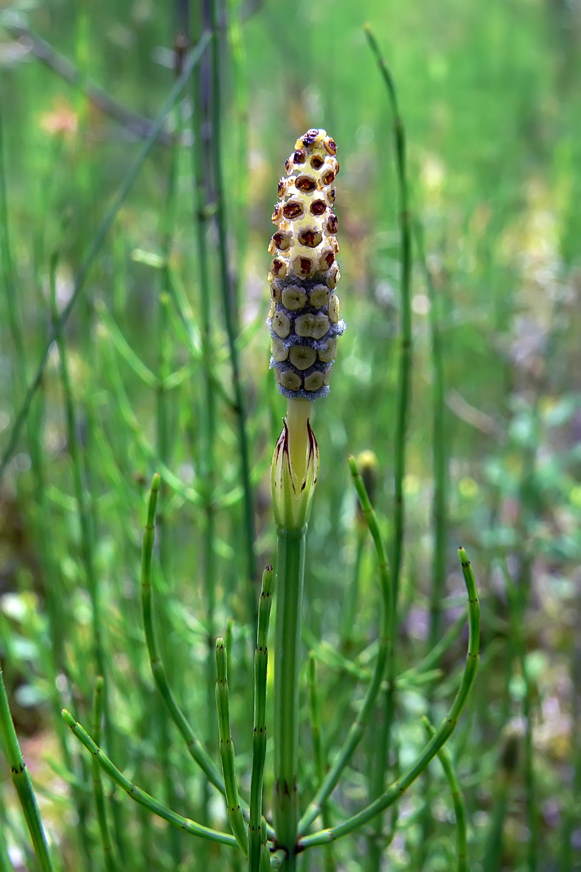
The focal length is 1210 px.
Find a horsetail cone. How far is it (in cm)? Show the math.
Position in the image: (302, 315)
Endpoints: (292, 527), (313, 130)
Size in pixels = sqrt((313 - 292)^2 + (527 - 130)^2) = 398 px
Real size ≈ 3.8 cm
Distance = focal length * real size / size in pixels = 1210 * 3.8 / 398 = 11.6 cm
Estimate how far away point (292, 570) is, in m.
0.124
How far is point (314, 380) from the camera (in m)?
0.118
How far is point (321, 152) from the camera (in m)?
0.113
